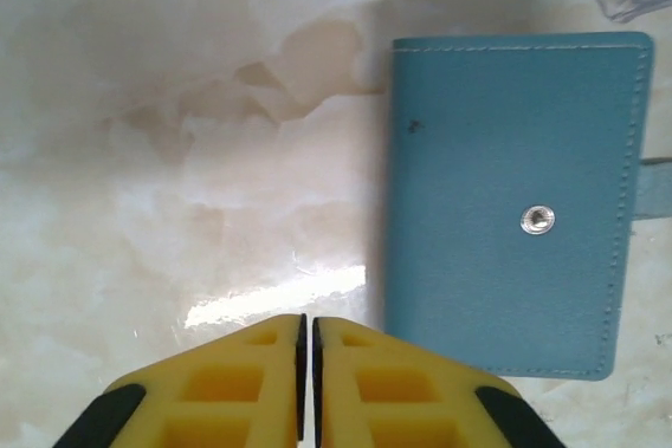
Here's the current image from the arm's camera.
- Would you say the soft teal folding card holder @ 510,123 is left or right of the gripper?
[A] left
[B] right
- B
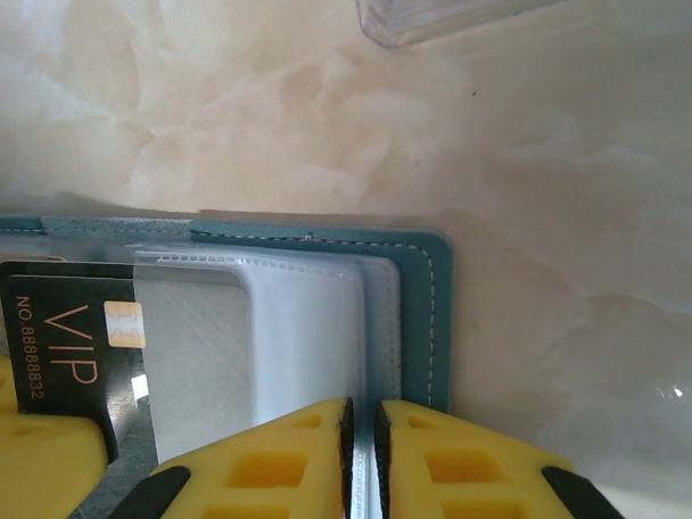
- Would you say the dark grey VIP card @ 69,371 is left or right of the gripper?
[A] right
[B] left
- B
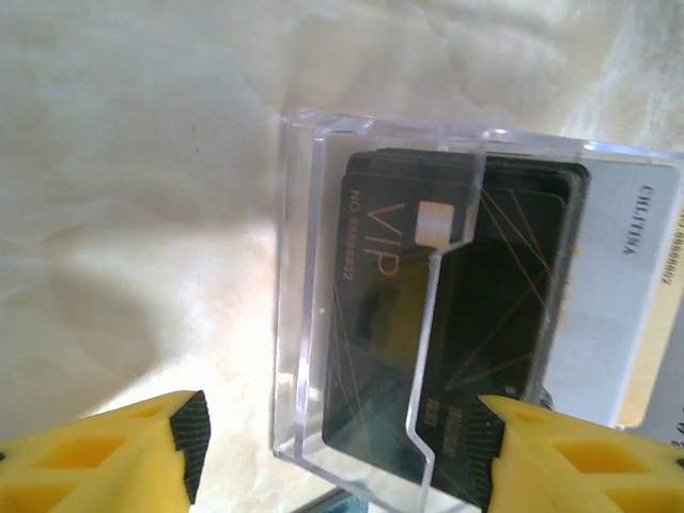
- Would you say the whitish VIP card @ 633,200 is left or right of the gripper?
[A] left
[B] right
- B
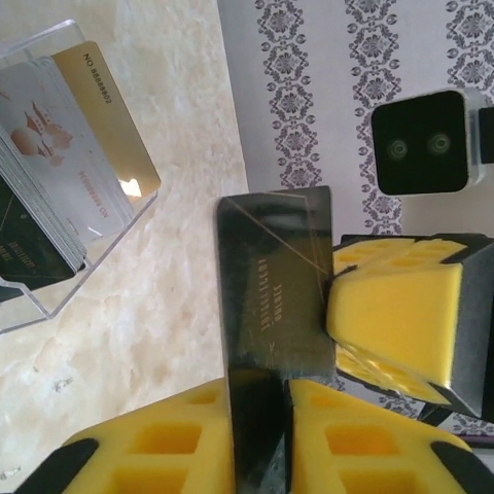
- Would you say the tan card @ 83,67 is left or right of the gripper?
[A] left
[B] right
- A
